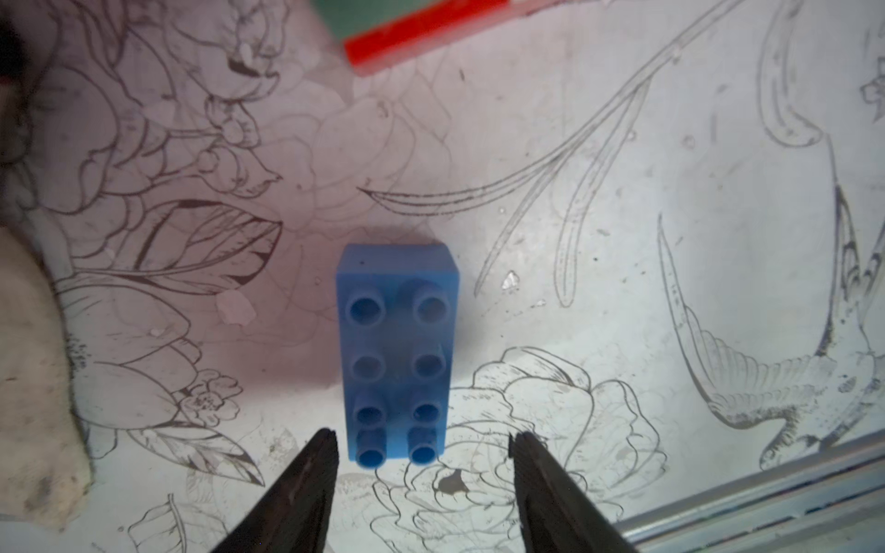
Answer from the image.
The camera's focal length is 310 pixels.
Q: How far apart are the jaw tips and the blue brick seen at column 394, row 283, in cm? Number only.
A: 5.2
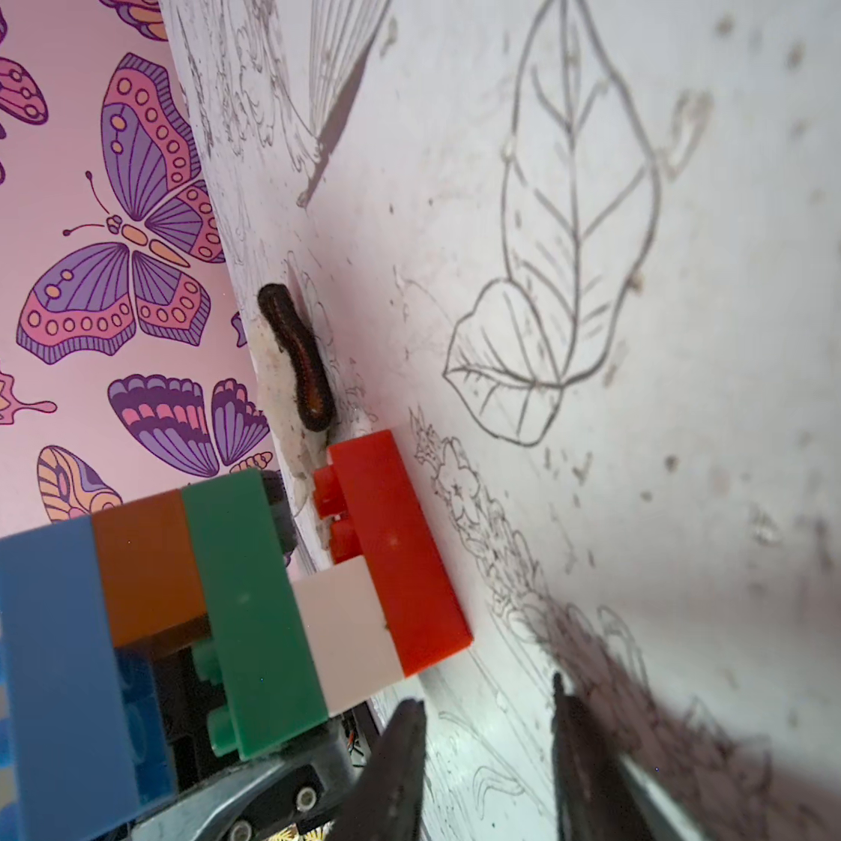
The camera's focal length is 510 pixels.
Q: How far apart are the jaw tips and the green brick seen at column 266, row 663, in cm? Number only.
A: 5.8
